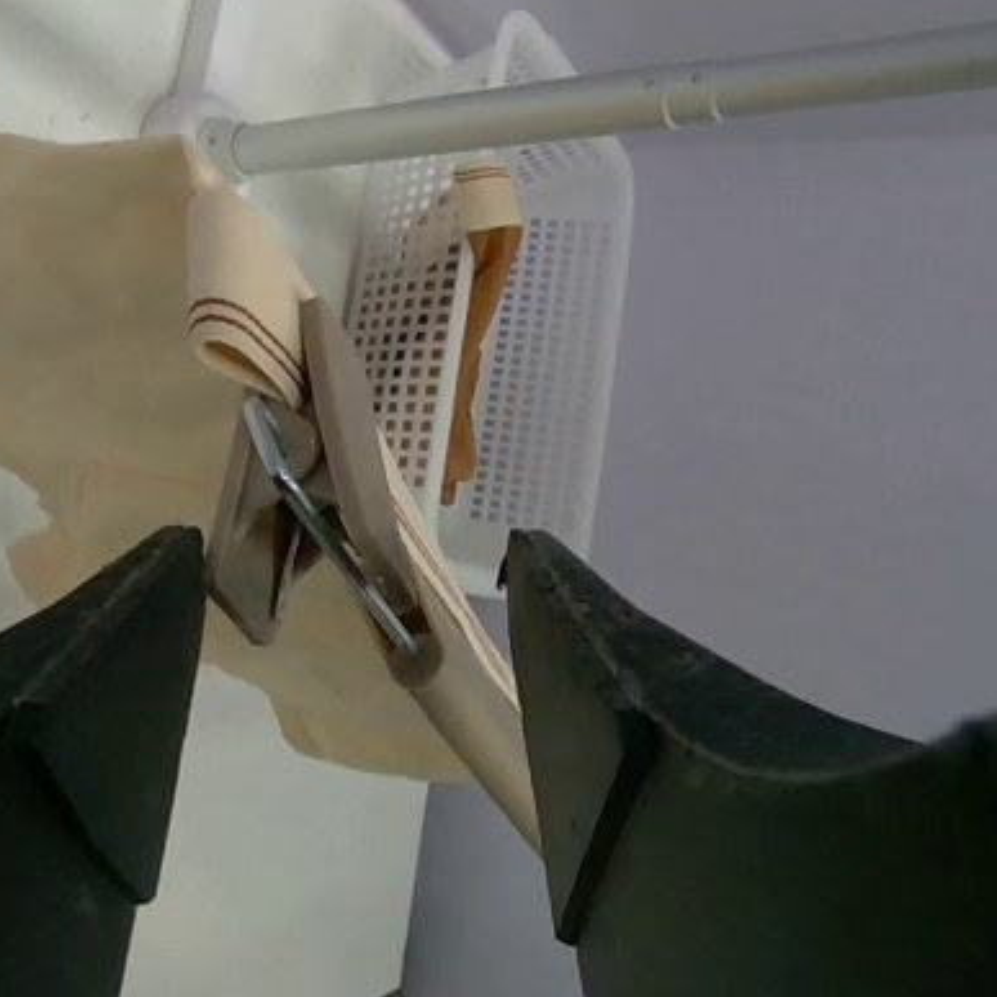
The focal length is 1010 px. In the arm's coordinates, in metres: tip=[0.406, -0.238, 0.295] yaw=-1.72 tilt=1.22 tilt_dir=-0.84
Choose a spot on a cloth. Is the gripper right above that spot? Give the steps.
Cloth: at (485, 197)
Where the gripper would land: (354, 546)
Offset right in the image ≈ 0.375 m
Offset up in the image ≈ 0.113 m
Image right, in the arm's axes = (cos(yaw), sin(yaw)) = (cos(-1.72), sin(-1.72)) = (-0.149, -0.989)
Image up, in the arm's axes = (-sin(yaw), cos(yaw)) = (0.989, -0.149)
Move = offset right * image right + offset up * image up = 0.375 * (-0.149, -0.989) + 0.113 * (0.989, -0.149) = (0.056, -0.388) m
New position = tip + move = (0.406, -0.238) + (0.056, -0.388) = (0.462, -0.626) m
Distance to move = sqrt(0.056^2 + (-0.388)^2) = 0.392 m
Lined up (within 0.02 m)? 0.392 >= 0.02, so no
